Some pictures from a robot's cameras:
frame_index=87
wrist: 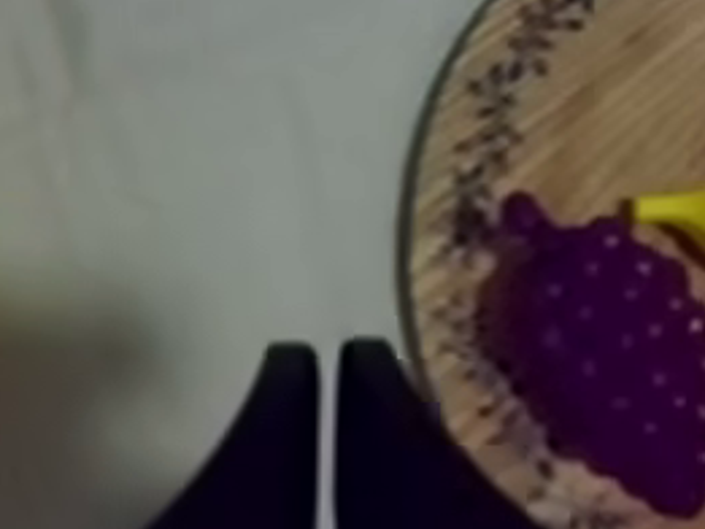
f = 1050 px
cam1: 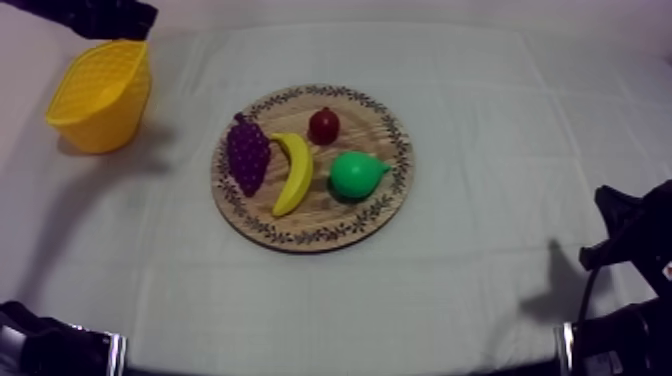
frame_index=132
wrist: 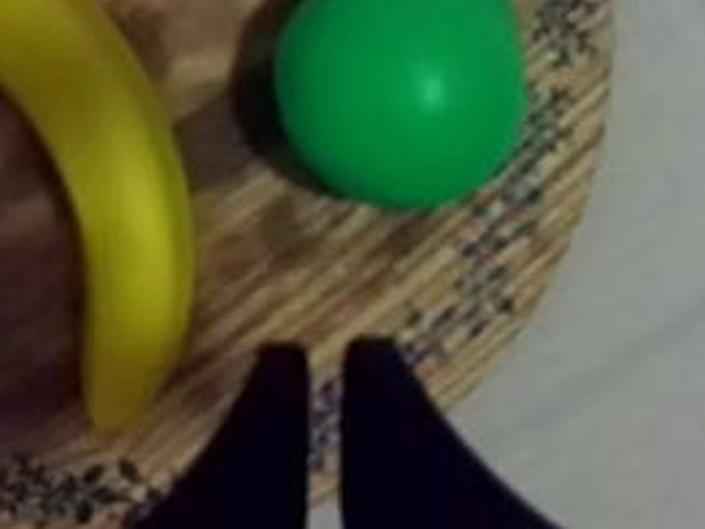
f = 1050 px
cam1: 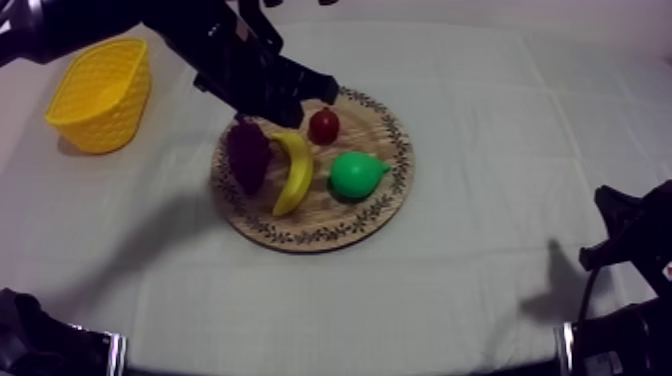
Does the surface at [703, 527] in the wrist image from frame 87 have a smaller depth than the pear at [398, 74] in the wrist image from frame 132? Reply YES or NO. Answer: NO
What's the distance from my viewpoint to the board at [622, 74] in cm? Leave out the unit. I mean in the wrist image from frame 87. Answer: 40.9
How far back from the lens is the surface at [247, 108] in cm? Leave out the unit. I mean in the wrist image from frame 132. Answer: 30.8
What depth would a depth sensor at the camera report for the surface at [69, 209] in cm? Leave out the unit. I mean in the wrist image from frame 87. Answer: 40.5
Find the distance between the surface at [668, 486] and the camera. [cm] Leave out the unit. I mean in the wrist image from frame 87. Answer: 36.6
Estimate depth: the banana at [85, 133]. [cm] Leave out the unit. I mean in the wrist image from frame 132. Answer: 26.1
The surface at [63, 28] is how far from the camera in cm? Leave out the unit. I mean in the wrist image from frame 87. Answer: 41.4
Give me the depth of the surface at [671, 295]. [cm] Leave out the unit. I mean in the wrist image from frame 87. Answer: 35.5
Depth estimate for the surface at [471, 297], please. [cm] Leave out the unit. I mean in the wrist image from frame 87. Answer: 39.3
